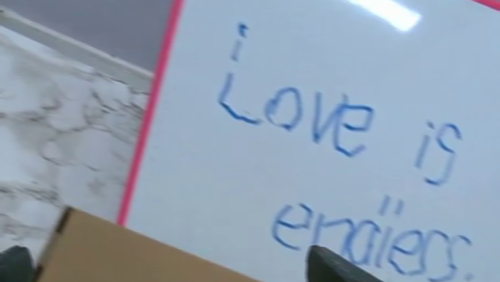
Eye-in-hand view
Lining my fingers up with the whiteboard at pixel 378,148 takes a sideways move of 151 mm to the right.
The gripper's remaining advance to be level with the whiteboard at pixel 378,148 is 175 mm.
